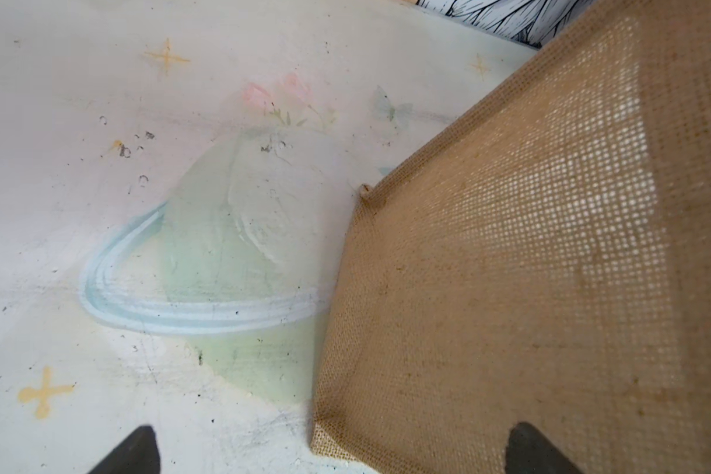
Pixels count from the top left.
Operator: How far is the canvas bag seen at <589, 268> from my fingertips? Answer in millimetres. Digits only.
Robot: 93
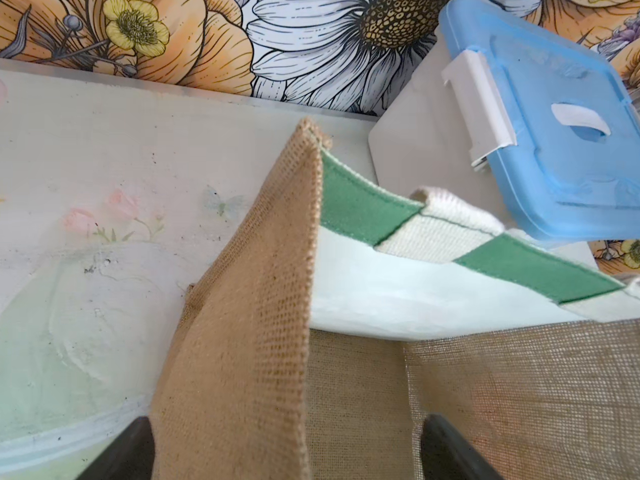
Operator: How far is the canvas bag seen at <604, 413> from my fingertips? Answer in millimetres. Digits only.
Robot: 236
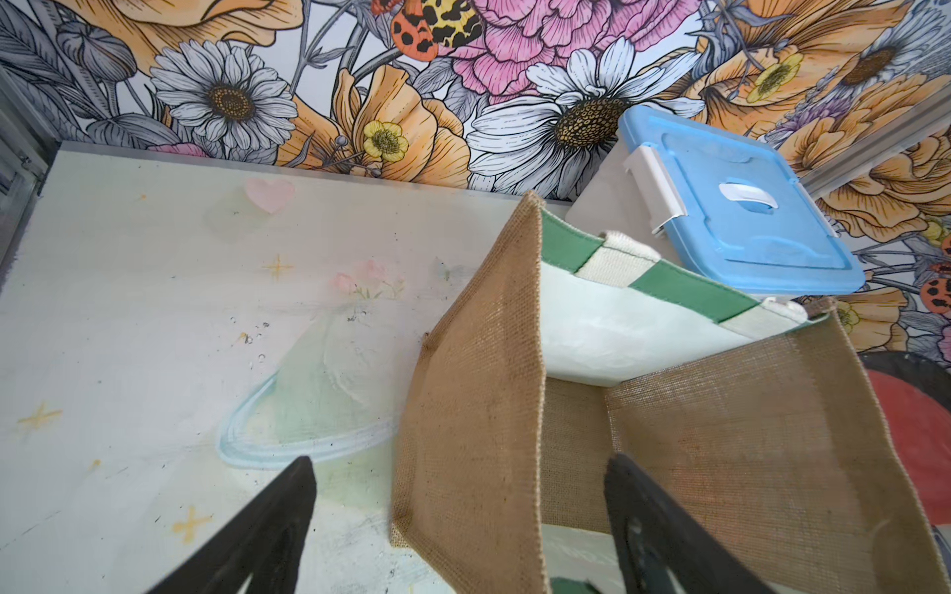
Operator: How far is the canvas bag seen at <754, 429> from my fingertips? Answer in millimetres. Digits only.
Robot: 295
